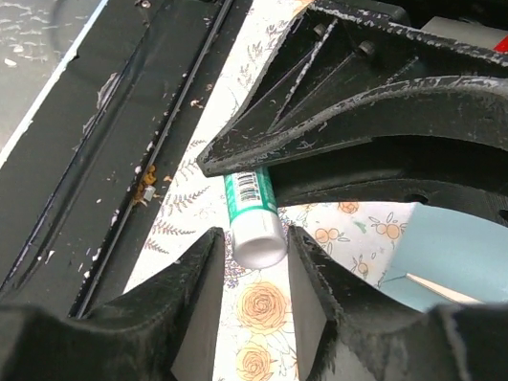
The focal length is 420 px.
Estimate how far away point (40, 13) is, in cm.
45.3
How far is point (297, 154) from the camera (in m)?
0.15
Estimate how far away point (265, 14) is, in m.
0.46
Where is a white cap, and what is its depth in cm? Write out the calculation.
Position in the image: (256, 228)
Edges: (258, 210), (258, 268)
Size in pixels = 268 − 210 = 58 px
True size ≈ 2.1 cm
Distance = focal length × true size ÷ size in pixels = 420 × 2.1 ÷ 58 = 15.2 cm
